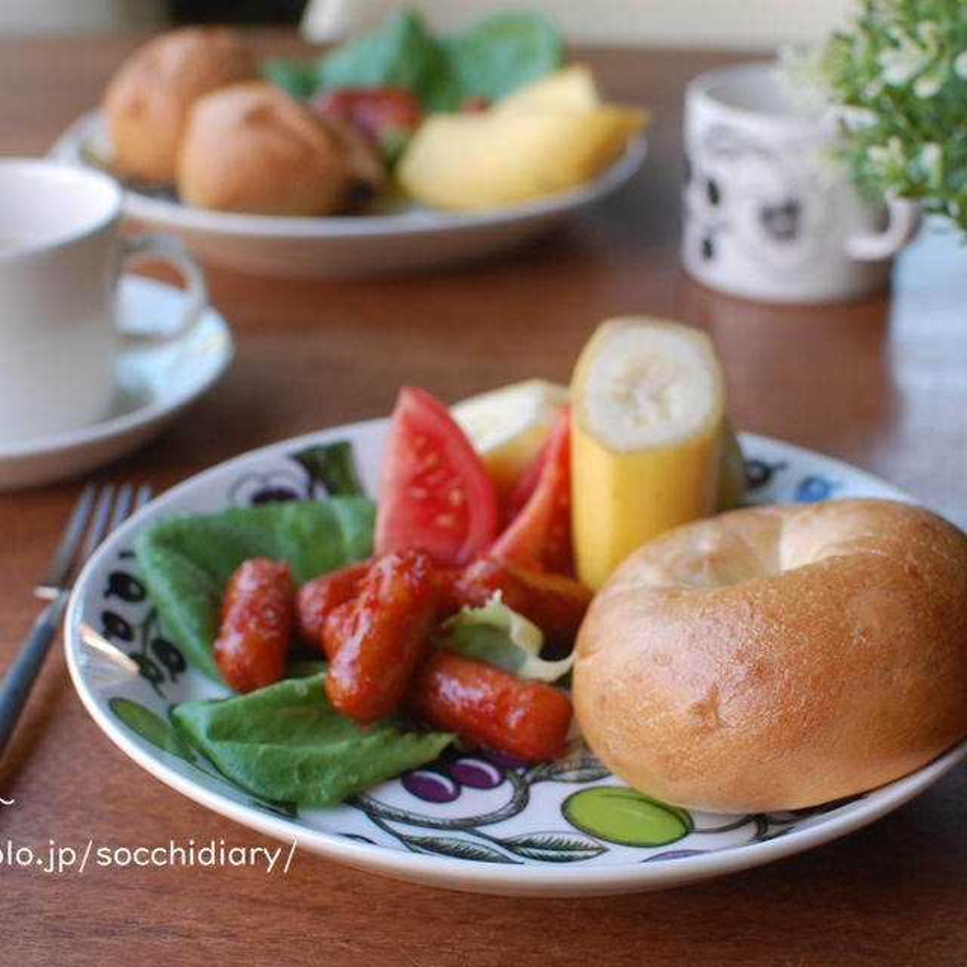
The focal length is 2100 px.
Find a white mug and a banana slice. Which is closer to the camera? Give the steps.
White mug: at (775, 198), depth: about 82.1 cm
Banana slice: at (641, 438), depth: about 61.2 cm
Comparison: 61.2 < 82.1
Closer: banana slice
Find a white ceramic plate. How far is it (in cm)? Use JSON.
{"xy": [482, 795], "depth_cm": 56.3}
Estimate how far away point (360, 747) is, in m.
0.56
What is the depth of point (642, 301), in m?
0.86
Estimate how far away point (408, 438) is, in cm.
64.6
